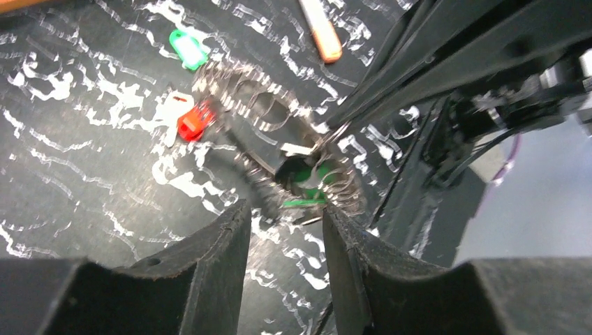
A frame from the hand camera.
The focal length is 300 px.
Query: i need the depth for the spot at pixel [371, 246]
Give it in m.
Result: 0.088 meters
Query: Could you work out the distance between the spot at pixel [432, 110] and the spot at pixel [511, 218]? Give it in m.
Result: 0.198 meters
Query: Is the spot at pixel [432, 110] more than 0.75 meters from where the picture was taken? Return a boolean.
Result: false
